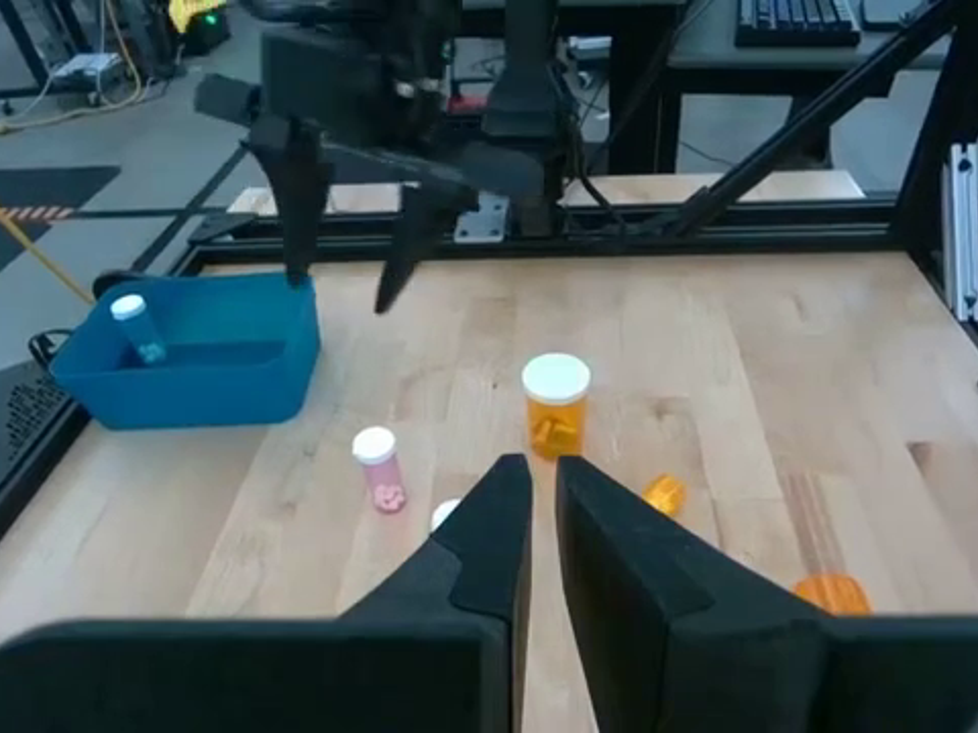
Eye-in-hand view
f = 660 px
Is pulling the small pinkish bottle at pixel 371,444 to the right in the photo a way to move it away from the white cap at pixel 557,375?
no
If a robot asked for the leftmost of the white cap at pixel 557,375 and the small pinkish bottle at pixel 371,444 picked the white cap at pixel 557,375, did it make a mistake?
yes
